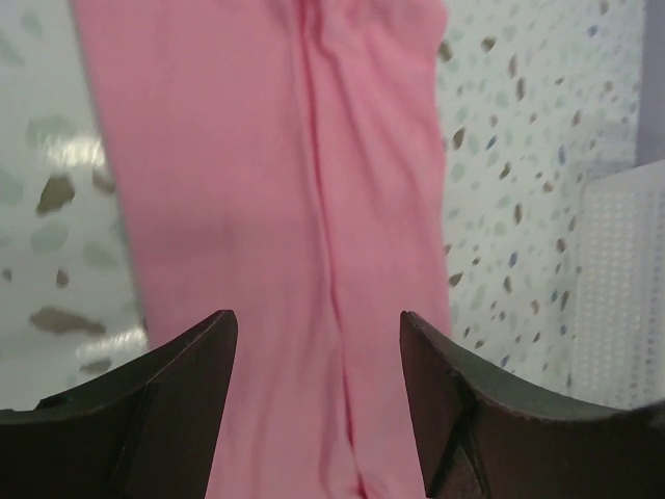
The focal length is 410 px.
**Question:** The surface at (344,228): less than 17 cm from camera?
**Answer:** No.

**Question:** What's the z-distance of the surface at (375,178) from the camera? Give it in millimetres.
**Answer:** Somewhere near 289 mm.

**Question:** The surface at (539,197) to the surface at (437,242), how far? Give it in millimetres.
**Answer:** Just about 164 mm.

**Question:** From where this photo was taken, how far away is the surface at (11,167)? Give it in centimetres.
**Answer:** Roughly 17.2 cm.

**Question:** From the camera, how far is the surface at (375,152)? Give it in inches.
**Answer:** Looks like 11.3 in.

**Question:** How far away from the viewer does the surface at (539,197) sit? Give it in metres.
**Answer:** That's 0.423 m.

